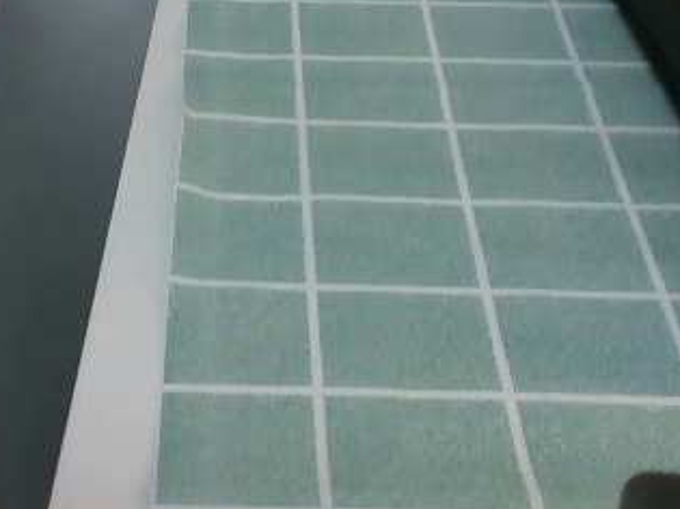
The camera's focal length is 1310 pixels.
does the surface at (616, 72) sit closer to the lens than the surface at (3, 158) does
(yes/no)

yes

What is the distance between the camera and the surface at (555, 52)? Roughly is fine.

0.49 meters

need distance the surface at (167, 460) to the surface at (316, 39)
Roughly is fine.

0.21 meters

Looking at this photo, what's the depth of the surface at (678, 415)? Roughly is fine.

0.35 meters

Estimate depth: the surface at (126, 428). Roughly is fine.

0.33 meters

